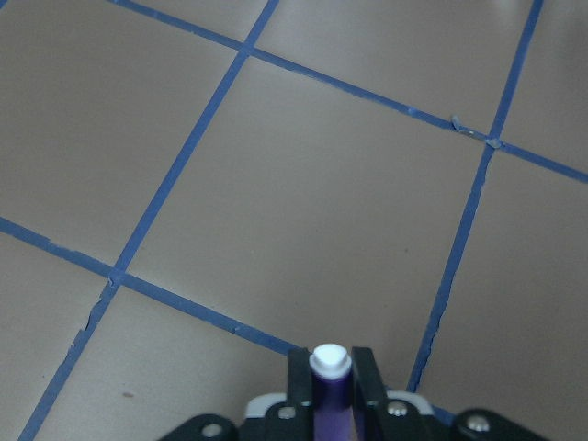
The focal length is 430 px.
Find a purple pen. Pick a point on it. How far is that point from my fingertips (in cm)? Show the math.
Where the fingertips would meet: at (329, 374), depth ≈ 16.0 cm
Purple pen: at (329, 358), depth ≈ 14.6 cm
Forward = object depth - fingertip depth = 14.6 - 16.0 = -1.4 cm
Right of the fingertips ≈ -0.1 cm
Down from the fingertips ≈ -1.1 cm
Distance = sqrt(forward^2 + right^2 + down^2) = sqrt((-1.4)^2 + (-0.1)^2 + (-1.1)^2) = 1.8 cm
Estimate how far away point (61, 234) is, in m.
0.34
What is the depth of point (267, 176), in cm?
36.8
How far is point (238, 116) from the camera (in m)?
0.39
